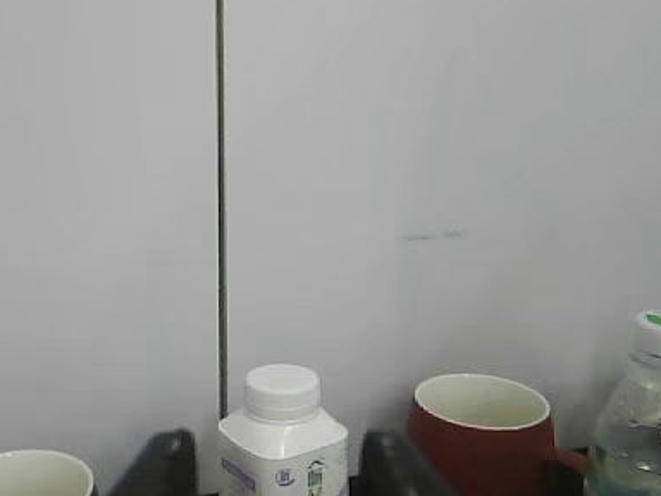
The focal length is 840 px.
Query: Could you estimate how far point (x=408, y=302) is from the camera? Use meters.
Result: Roughly 0.564 m.
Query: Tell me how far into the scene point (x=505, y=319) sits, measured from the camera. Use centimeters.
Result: Roughly 59.5 cm.
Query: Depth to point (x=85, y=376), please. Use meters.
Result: Roughly 0.497 m.
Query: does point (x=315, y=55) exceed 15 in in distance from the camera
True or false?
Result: True.
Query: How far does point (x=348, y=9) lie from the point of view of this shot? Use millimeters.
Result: Roughly 501 mm.
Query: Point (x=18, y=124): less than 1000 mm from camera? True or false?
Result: True.
